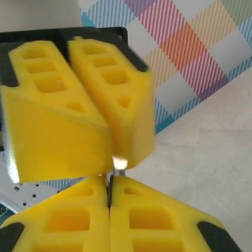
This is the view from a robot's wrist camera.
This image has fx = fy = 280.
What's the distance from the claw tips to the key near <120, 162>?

1.9 centimeters

